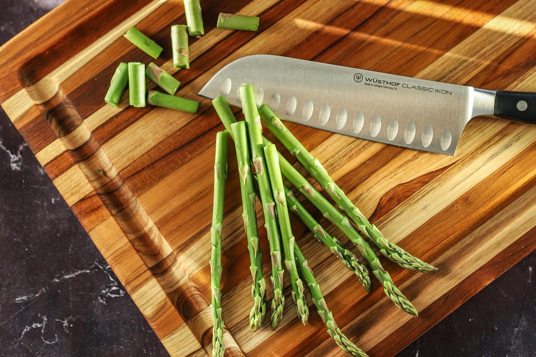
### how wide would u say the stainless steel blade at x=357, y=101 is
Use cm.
Around 4.2 cm across.

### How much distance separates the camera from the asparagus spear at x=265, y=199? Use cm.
The asparagus spear at x=265, y=199 sits about 53.4 cm away.

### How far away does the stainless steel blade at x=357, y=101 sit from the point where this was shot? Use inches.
21.6 in, roughly.

